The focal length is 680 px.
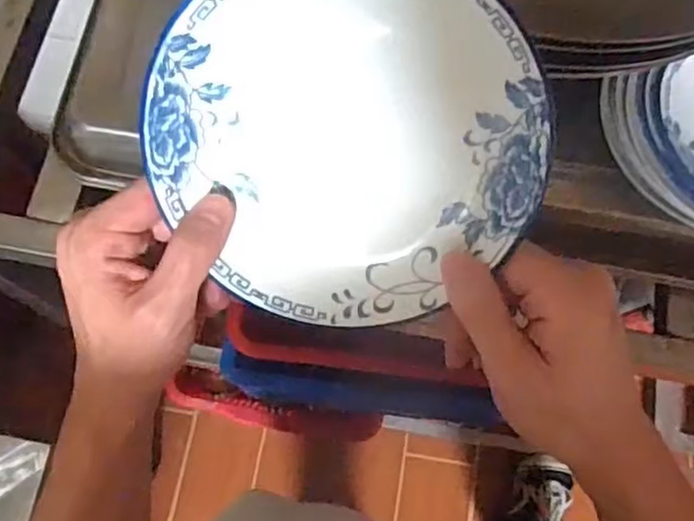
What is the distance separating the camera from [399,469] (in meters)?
1.365

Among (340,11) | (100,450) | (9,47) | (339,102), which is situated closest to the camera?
(340,11)

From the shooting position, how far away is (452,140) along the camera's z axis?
28.8 centimetres

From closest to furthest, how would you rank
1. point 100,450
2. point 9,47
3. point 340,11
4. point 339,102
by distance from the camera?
1. point 340,11
2. point 339,102
3. point 100,450
4. point 9,47

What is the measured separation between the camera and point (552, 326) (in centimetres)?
27.9

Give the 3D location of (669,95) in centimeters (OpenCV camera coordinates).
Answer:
(20.3, -10.4, 42.4)

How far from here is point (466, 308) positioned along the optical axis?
29.3 cm

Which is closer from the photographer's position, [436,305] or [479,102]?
[479,102]

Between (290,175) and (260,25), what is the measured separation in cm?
6.7

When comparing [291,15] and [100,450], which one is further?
[100,450]

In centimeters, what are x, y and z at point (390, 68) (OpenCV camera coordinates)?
(1.8, -7.9, 27.7)

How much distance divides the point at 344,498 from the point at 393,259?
1.130 m

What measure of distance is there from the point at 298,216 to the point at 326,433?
3.587ft

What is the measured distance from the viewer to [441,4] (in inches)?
9.93

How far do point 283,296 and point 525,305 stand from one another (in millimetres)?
108

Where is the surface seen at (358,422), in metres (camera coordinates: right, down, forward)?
(0.022, 0.321, 1.346)

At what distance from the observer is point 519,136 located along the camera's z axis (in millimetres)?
274

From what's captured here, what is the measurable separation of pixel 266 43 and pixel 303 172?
59 mm

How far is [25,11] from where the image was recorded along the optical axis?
21.84 inches

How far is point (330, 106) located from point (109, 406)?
17.1 cm

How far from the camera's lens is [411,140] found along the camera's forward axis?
0.294m

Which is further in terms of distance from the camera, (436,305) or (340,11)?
(436,305)

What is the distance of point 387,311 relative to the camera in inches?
12.23
